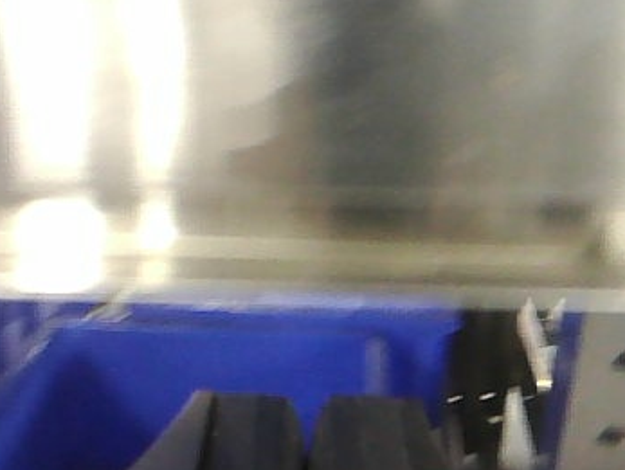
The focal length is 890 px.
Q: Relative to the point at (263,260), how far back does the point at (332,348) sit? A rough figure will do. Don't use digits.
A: Sixty-one centimetres.
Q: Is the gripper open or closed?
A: Slightly open
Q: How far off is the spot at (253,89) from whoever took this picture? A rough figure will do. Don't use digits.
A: Twenty-six centimetres.
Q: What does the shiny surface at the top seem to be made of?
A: It seems to be made of smooth, reflective metal.
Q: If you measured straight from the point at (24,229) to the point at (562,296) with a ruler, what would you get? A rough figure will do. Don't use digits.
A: Eighteen centimetres.
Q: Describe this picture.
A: A blurry close-up shows a shiny, reflective surface above a blue bin-like object, with dark gripper fingers at the bottom and some black and white items on the right.
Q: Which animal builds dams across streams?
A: The beaver
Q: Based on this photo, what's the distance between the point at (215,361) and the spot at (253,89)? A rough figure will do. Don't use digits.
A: Sixty-eight centimetres.
